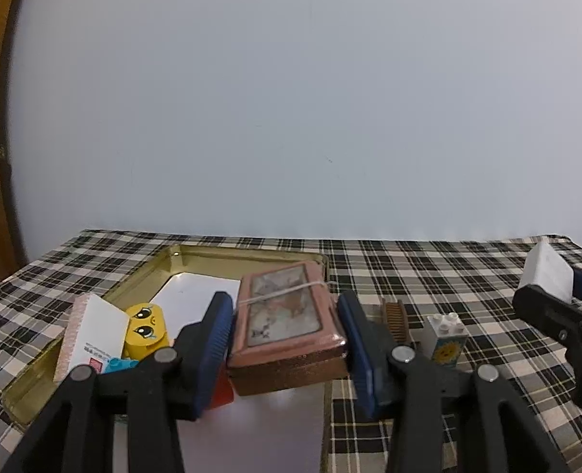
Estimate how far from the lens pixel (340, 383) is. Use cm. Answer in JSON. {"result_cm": 20.7}
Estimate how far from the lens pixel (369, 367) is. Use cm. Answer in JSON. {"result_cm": 7.4}
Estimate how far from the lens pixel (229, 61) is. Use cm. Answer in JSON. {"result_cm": 41.5}
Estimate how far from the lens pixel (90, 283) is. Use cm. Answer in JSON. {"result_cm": 32.8}
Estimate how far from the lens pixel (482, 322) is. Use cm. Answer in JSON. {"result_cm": 26.5}
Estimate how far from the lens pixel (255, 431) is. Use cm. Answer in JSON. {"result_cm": 16.1}
